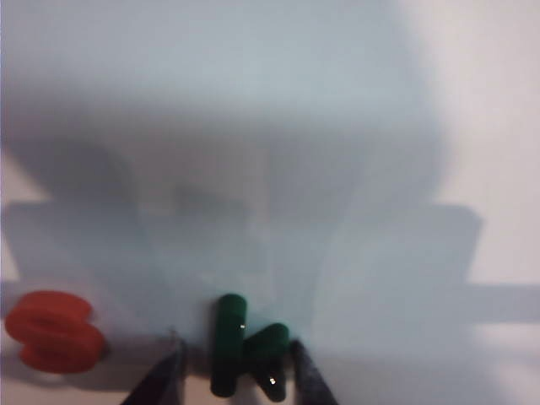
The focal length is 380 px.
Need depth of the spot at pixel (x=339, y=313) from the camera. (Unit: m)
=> around 0.091 m
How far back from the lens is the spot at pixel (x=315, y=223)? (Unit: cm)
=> around 7.9 cm
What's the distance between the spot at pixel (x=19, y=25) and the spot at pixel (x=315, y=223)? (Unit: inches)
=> around 2.4 in
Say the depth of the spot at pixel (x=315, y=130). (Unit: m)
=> around 0.069 m
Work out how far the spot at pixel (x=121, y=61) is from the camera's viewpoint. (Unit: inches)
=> around 2.5 in
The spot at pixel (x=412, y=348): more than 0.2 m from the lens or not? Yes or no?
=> no
